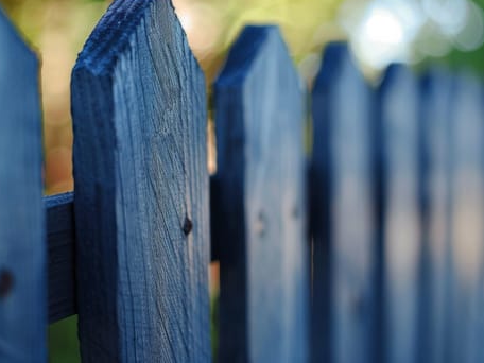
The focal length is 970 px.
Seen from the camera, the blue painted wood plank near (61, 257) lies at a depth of 26 inches.
